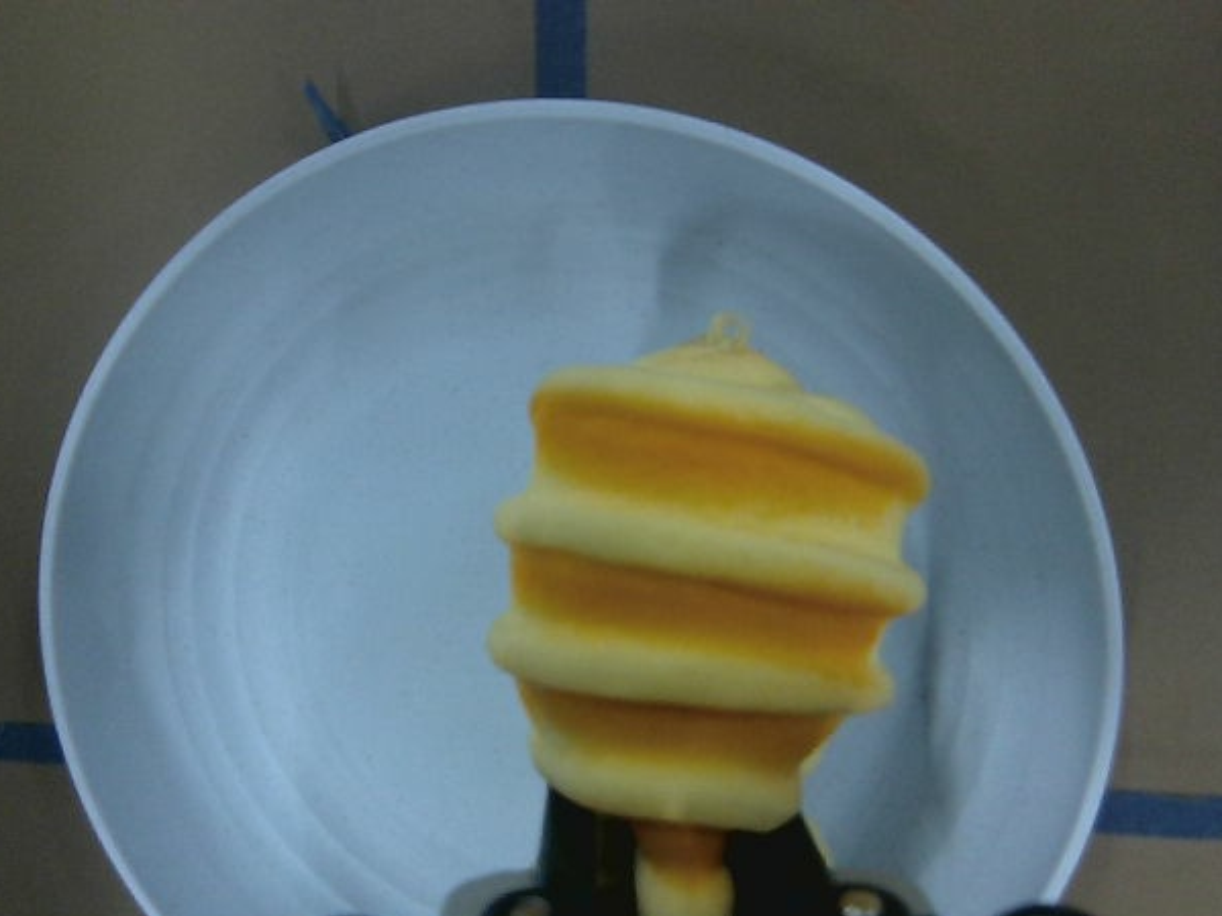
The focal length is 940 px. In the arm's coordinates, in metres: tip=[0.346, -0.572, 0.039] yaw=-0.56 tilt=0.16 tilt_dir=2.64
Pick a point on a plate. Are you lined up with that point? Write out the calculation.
Plate: pixel (288, 553)
Going straight down, the gripper lands at: (667, 837)
Gap right in the image ≈ -0.083 m
Gap up in the image ≈ 0.041 m
Image right, in the arm's axes = (cos(yaw), sin(yaw)) = (cos(-0.56), sin(-0.56)) = (0.847, -0.531)
Image up, in the arm's axes = (-sin(yaw), cos(yaw)) = (0.531, 0.847)
Move = gap right × image right + gap up × image up = -0.083 × (0.847, -0.531) + 0.041 × (0.531, 0.847) = (-0.049, 0.079) m
New position = tip + move = (0.346, -0.572) + (-0.049, 0.079) = (0.297, -0.493) m
Length of the move = √((-0.049)² + 0.079²) = 0.093 m
Lined up (within 0.02 m)? 0.093 ≥ 0.02, so no
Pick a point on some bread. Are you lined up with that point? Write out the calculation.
Bread: pixel (702, 592)
Going straight down, the gripper lands at: (667, 837)
Gap right in the image ≈ 0.008 m
Gap up in the image ≈ 0.049 m
Image right, in the arm's axes = (cos(yaw), sin(yaw)) = (cos(-0.56), sin(-0.56)) = (0.847, -0.531)
Image up, in the arm's axes = (-sin(yaw), cos(yaw)) = (0.531, 0.847)
Move = gap right × image right + gap up × image up = 0.008 × (0.847, -0.531) + 0.049 × (0.531, 0.847) = (0.033, 0.037) m
New position = tip + move = (0.346, -0.572) + (0.033, 0.037) = (0.379, -0.535) m
Length of the move = √(0.033² + 0.037²) = 0.050 m
Lined up (within 0.02 m)? 0.050 ≥ 0.02, so no
